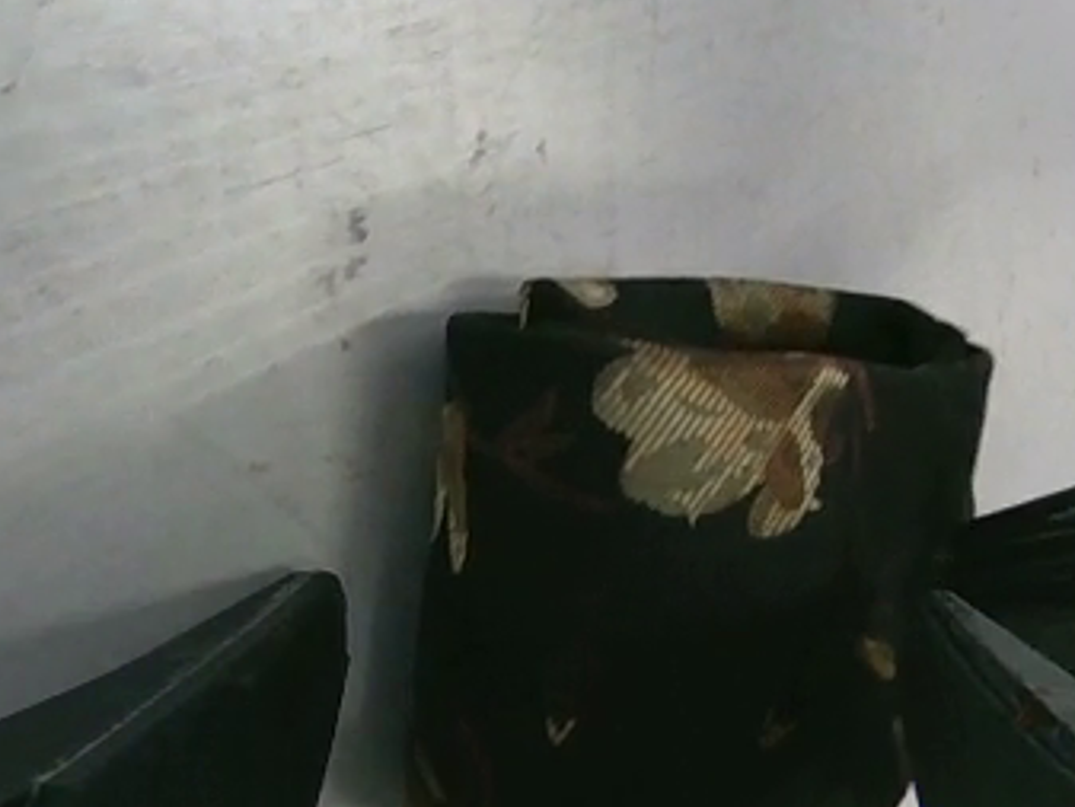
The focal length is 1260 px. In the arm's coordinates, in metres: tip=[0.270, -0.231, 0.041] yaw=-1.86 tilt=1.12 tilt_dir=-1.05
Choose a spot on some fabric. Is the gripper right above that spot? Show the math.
Fabric: at (703, 483)
Going straight down, the gripper lands at: (614, 611)
Error right in the picture ≈ -0.005 m, after correcting for the viewing angle (in raw pixels, the point is right of the landing spot)
Error up in the picture ≈ 0.018 m
Picture right, in the arm's axes = (cos(yaw), sin(yaw)) = (cos(-1.86), sin(-1.86)) = (-0.285, -0.958)
Picture up, in the arm's axes = (-sin(yaw), cos(yaw)) = (0.958, -0.285)
Move = error right × picture right + error up × picture up = -0.005 × (-0.285, -0.958) + 0.018 × (0.958, -0.285) = (0.019, 0.000) m
Target = tip + move = (0.270, -0.231) + (0.019, 0.000) = (0.289, -0.231) m
Distance to move = √(0.019² + 0.000²) = 0.019 m
Lined up (within 0.02 m)? 0.019 < 0.02, so yes
